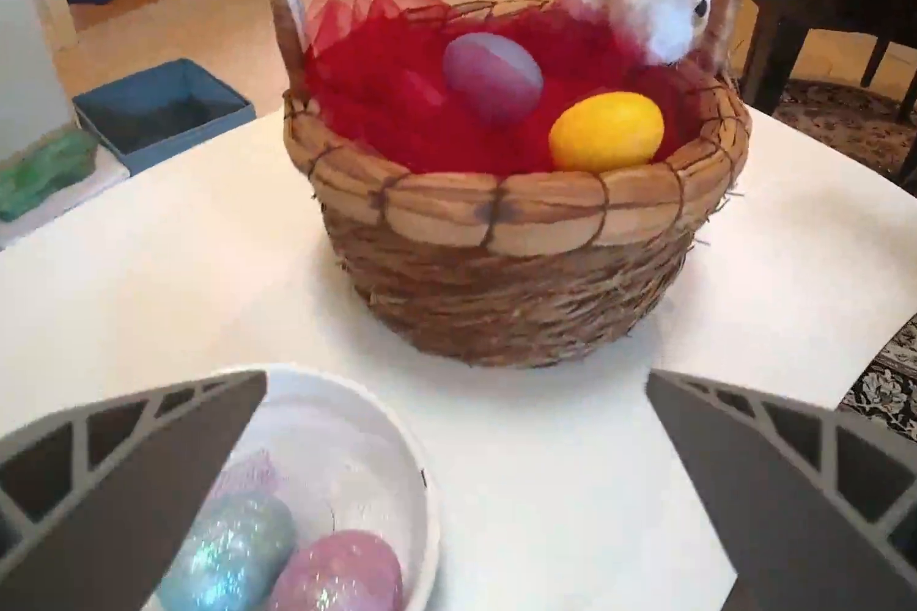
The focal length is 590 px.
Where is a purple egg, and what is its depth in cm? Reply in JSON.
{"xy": [492, 77], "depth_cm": 27.0}
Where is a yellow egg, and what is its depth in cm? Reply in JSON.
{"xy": [605, 129], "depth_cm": 25.4}
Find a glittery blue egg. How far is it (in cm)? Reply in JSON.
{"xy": [227, 559], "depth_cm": 18.7}
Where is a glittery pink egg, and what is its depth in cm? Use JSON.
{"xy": [335, 598], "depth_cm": 17.5}
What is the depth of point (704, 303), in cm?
35.4
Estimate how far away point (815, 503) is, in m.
0.068
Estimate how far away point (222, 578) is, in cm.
18.3
